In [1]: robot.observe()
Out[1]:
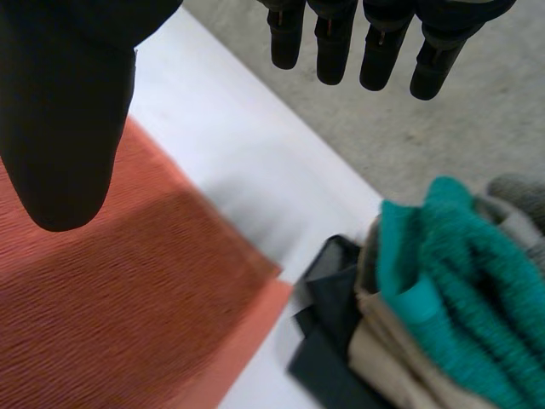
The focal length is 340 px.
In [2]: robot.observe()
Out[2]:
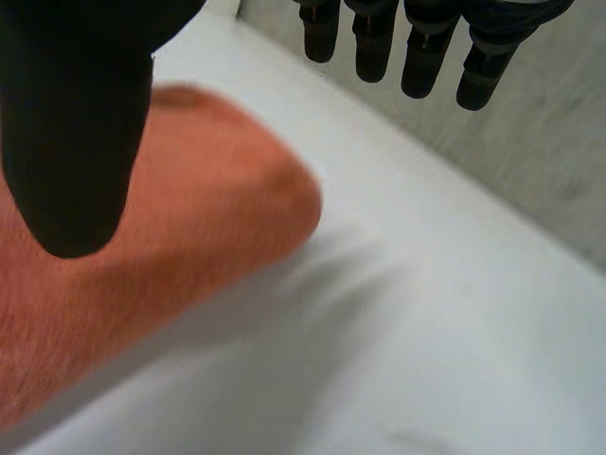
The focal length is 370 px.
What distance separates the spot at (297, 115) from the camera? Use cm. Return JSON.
{"answer_cm": 46.4}
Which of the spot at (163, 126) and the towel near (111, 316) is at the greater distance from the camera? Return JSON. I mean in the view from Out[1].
{"answer": "spot at (163, 126)"}
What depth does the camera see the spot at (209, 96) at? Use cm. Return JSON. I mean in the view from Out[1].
{"answer_cm": 40.9}
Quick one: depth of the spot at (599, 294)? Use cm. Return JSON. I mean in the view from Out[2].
{"answer_cm": 42.1}
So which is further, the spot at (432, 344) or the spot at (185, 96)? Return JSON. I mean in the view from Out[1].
{"answer": "spot at (185, 96)"}
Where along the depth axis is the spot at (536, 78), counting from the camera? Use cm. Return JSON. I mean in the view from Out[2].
{"answer_cm": 54.1}
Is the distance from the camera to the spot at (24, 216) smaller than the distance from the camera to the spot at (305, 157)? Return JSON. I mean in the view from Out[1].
{"answer": true}
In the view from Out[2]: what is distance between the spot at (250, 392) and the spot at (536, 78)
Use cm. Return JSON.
{"answer_cm": 60.1}
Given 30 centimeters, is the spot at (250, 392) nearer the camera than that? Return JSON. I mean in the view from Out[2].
{"answer": true}
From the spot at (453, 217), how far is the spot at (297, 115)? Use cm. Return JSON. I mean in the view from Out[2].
{"answer_cm": 22.2}
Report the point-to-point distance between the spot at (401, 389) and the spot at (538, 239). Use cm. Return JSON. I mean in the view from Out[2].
{"answer_cm": 38.6}
